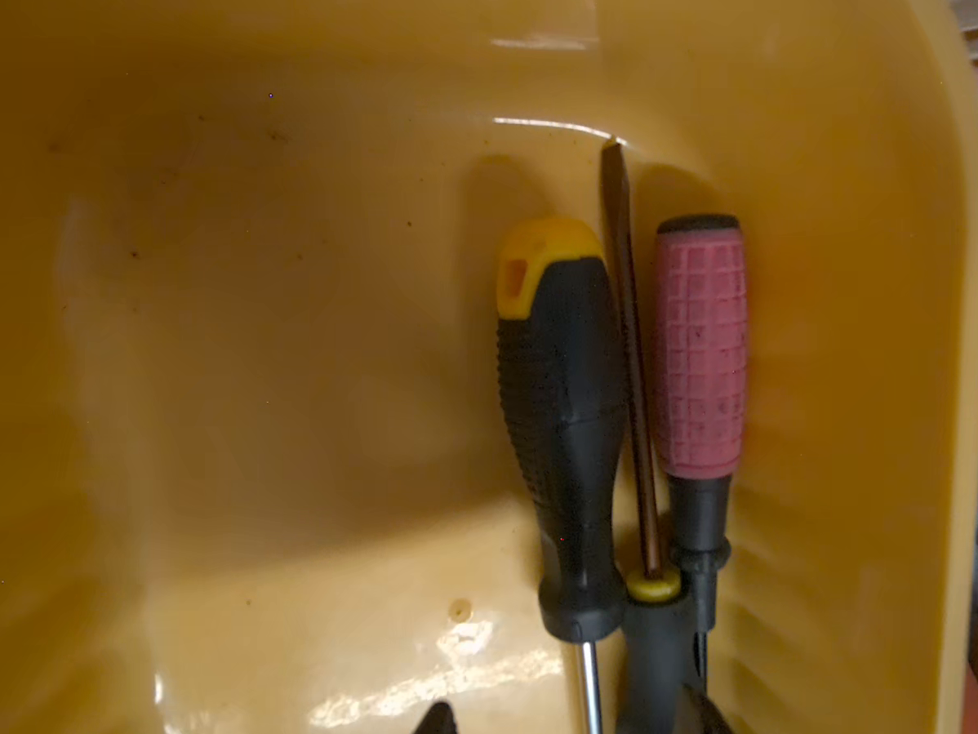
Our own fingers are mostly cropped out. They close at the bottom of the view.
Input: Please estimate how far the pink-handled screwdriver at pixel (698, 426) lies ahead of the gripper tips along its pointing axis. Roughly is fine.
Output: 0.05 metres.
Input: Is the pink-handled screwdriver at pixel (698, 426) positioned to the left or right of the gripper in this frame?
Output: Right.
